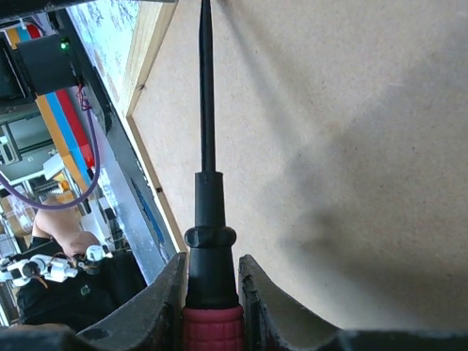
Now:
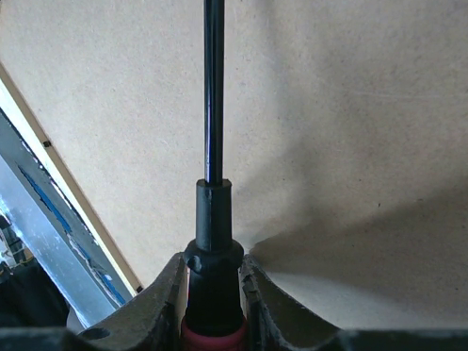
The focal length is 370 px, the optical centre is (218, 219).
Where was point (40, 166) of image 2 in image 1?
[147, 184]
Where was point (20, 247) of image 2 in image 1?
[120, 236]
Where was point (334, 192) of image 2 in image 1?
[367, 304]
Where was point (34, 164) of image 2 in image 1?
[143, 180]
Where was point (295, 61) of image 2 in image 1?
[343, 200]
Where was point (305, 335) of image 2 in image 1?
on the gripper
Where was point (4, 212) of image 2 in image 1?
[113, 205]
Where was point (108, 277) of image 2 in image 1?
hidden
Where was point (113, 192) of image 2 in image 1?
hidden
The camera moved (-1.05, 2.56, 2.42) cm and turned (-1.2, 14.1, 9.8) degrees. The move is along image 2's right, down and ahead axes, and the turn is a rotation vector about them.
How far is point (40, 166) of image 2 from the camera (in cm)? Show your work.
Match in image 1: (147, 184)
Lens distortion: small
Without the rotation = (147, 184) rotated by (1.2, -14.1, -9.8) degrees = (40, 195)
Parallax in y = 195 − 166 = 29 px
Pixels from centre = 195 − 219 = -24 px
Depth = (focal length × move down − pixels from centre × move ahead) / parallax = (370 × 2.56 − (-24) × 2.42) / 29 = (947.2 − (-58.08)) / 29 = 1005.28 / 29 = 34.7 cm
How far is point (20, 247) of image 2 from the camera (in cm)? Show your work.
Match in image 1: (120, 236)
Lens distortion: small
Without the rotation = (120, 236) rotated by (1.2, -14.1, -9.8) degrees = (18, 256)
Parallax in y = 256 − 247 = 9 px, too small to triangulate
Estimated depth ≈ 96.8 cm
